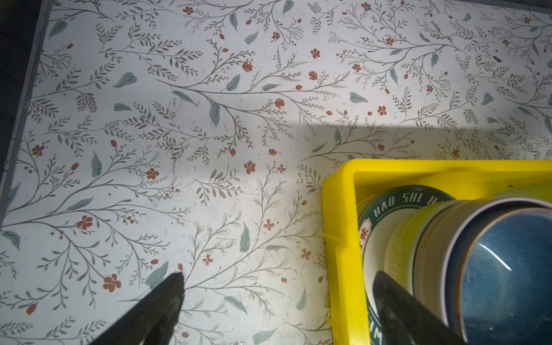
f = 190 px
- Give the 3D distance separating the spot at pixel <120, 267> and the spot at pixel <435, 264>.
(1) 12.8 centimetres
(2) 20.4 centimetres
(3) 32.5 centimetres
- 3
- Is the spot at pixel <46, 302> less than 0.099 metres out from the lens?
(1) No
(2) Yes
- 1
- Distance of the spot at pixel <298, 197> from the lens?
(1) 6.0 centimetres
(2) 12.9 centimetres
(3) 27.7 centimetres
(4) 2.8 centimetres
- 3
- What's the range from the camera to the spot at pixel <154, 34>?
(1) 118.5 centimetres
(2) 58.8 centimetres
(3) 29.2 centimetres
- 3
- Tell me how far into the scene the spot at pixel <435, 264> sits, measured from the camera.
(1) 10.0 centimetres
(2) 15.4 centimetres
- 2
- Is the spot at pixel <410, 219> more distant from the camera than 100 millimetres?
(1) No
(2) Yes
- 2
